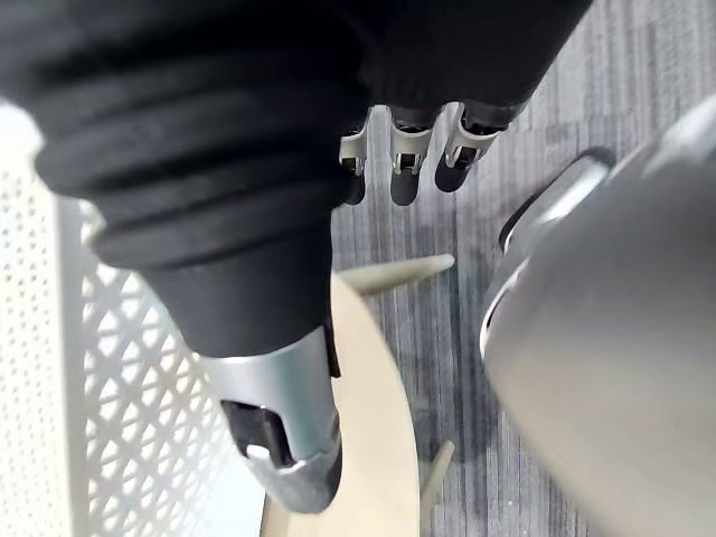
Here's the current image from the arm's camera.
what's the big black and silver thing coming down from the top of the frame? a robot hand
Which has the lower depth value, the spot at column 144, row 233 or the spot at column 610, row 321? the spot at column 144, row 233
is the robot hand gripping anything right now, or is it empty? empty
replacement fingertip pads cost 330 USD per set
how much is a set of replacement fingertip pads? 330 USD
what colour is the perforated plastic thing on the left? white
